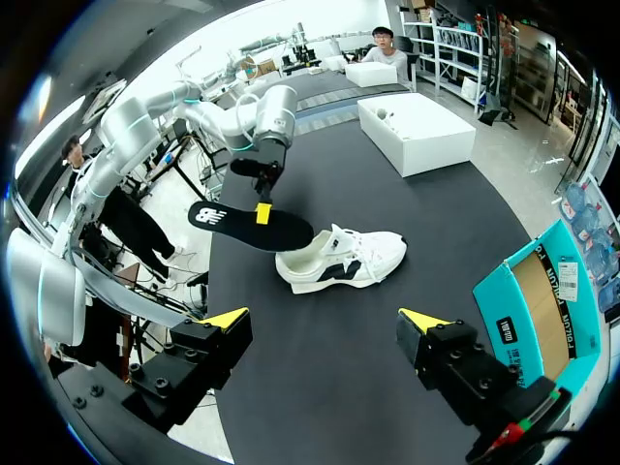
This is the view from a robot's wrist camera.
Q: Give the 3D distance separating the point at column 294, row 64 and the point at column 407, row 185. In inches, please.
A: Approximately 145.8 inches
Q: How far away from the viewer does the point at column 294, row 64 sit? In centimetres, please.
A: Approximately 264.0 centimetres
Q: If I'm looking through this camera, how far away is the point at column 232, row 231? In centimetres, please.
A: Approximately 35.7 centimetres
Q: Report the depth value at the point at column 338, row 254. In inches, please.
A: Approximately 15.4 inches
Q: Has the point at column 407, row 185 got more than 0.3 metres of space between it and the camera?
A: Yep
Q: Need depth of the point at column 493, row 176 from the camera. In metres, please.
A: Approximately 1.435 metres
